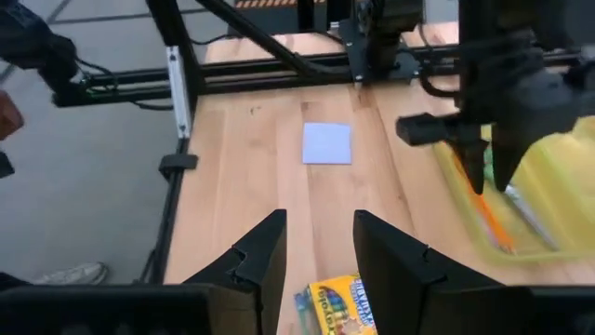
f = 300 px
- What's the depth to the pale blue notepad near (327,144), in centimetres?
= 49.9
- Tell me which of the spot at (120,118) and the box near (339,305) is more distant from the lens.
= spot at (120,118)
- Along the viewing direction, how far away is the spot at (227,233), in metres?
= 0.417
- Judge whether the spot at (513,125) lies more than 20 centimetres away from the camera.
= Yes
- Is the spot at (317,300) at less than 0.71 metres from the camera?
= Yes
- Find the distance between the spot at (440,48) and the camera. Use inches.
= 24.1
